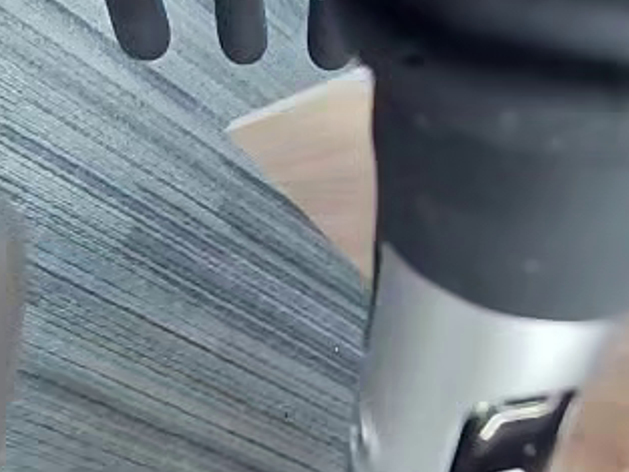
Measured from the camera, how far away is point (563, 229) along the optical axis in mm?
50

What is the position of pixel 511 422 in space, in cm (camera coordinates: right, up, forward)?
(2.0, -1.8, 6.4)

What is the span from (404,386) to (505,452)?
0.48 inches

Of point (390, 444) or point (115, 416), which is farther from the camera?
point (115, 416)

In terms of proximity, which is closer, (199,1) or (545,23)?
(545,23)

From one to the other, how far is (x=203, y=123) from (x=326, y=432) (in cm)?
39.3

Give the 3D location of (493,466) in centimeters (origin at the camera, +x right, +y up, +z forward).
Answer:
(1.9, -2.4, 6.8)

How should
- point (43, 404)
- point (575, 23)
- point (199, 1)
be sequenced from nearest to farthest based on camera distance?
point (575, 23)
point (43, 404)
point (199, 1)

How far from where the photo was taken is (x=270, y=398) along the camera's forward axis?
72.0 cm

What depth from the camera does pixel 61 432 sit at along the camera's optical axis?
0.60 metres

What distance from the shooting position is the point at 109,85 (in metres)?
0.62

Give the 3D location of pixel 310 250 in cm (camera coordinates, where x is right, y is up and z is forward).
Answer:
(-0.5, -1.5, 75.1)

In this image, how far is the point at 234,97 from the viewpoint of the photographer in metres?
0.70

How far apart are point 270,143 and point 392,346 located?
53.5cm

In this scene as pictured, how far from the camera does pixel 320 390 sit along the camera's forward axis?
0.76 metres

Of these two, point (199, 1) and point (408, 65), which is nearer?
point (408, 65)

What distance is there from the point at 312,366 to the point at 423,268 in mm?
708

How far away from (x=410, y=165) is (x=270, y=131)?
525mm

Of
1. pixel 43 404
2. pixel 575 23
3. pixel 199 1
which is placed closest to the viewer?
pixel 575 23

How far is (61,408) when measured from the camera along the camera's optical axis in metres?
0.60

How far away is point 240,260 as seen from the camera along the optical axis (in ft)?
2.30

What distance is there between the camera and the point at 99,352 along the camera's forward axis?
0.62 m

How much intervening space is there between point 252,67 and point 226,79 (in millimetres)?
39
